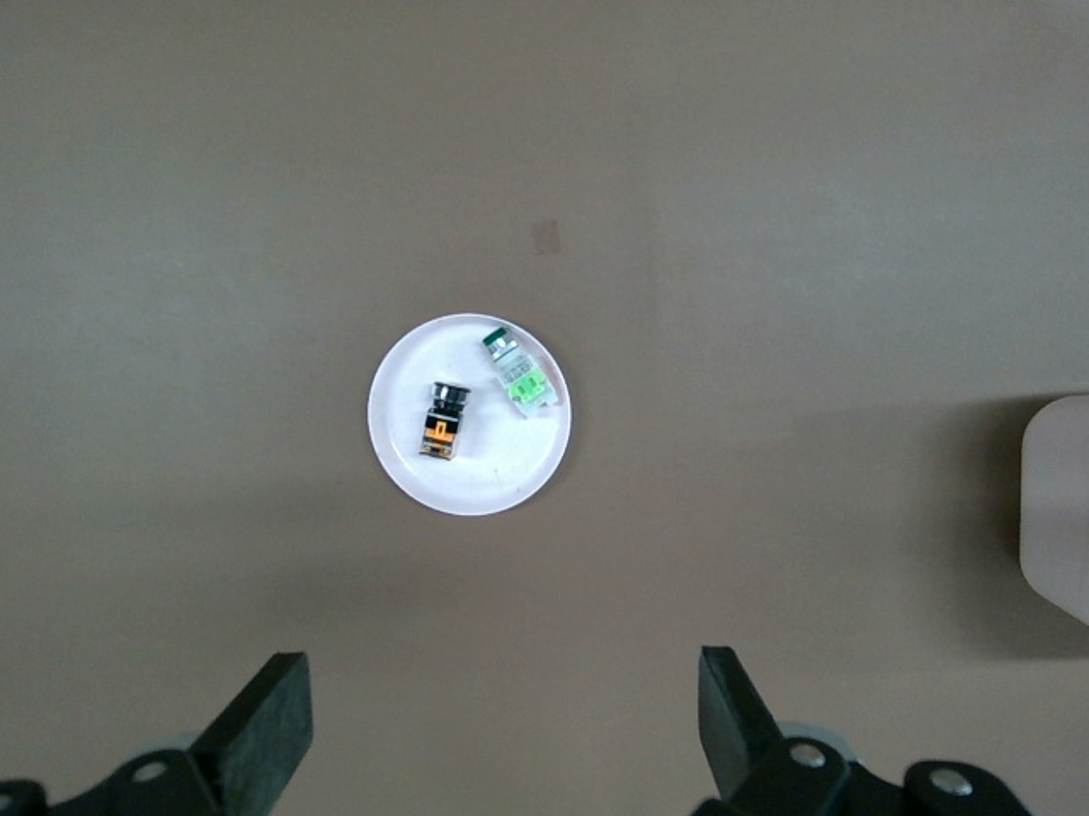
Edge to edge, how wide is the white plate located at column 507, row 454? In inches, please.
7.3
